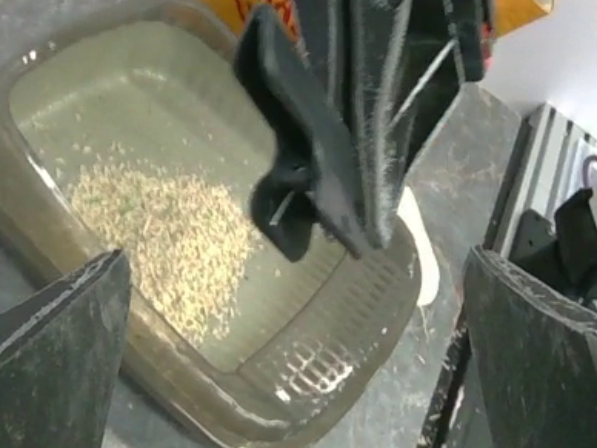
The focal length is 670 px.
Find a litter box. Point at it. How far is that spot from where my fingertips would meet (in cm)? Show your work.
Where the fingertips would meet: at (296, 262), depth: about 14.9 cm
Litter box: at (110, 142), depth: about 57.5 cm
Forward = object depth - fingertip depth = 57.5 - 14.9 = 42.6 cm
Right of the fingertips: about -16.7 cm
Down from the fingertips: about -5.0 cm
Straight-line distance = sqrt(forward^2 + right^2 + down^2) = sqrt(42.6^2 + (-16.7)^2 + (-5.0)^2) = 46.0 cm
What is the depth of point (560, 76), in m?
0.88
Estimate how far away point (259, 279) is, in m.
0.57
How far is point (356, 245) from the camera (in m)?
0.21
